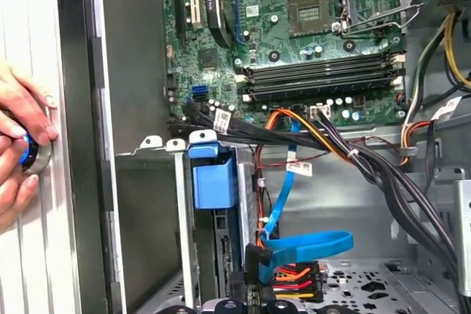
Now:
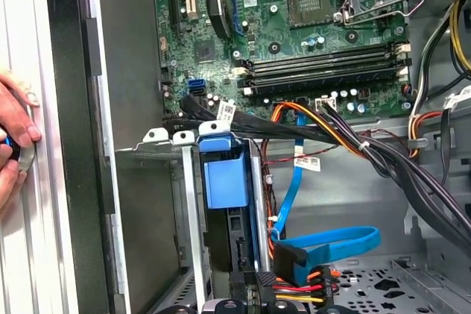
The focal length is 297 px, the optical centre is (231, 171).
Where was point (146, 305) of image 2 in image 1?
[143, 295]
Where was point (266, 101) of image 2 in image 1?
[264, 107]
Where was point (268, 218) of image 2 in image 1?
[259, 219]
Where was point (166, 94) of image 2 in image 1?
[171, 99]
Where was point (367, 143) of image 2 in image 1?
[356, 151]
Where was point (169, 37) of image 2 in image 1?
[175, 45]
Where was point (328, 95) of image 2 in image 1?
[323, 103]
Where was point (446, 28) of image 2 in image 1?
[441, 40]
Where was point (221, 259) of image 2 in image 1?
[208, 255]
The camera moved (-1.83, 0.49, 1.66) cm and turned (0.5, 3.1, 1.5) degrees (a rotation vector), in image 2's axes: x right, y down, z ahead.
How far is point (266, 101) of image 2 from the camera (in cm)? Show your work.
In image 1: (264, 107)
Lens distortion: small
Corrected for the turn = (264, 107) rotated by (-0.5, -3.1, -1.5) degrees = (246, 109)
Disparity in x = 246 - 266 = -20 px
Pixels from centre = 246 - 231 = 15 px
Depth = (focal length * move right - pixels from centre * move ahead) / disparity = (297 * (-1.83) - 15 * 1.66) / (-20) = (-543.51 - 24.9) / (-20) = -568.41 / (-20) = 28.4 cm
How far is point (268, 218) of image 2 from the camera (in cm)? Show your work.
In image 1: (259, 219)
Lens distortion: small
Corrected for the turn = (259, 219) rotated by (-0.5, -3.1, -1.5) degrees = (244, 221)
Disparity in x = 244 - 268 = -24 px
Pixels from centre = 244 - 231 = 13 px
Depth = (focal length * move right - pixels from centre * move ahead) / disparity = (297 * (-1.83) - 13 * 1.66) / (-24) = (-543.51 - 21.58) / (-24) = -565.09 / (-24) = 23.5 cm
